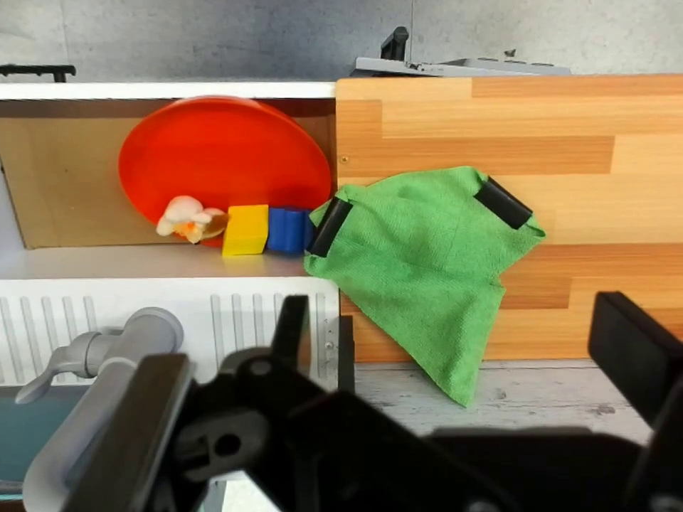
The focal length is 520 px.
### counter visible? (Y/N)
Y

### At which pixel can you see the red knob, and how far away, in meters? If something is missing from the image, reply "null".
null

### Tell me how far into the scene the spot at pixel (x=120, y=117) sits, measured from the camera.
Maybe 0.509 m.

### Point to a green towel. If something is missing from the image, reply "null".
(x=429, y=264)

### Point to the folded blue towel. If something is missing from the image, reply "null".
null

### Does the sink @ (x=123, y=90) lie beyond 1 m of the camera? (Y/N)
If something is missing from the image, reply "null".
N

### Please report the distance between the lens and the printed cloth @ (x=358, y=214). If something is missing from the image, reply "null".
null

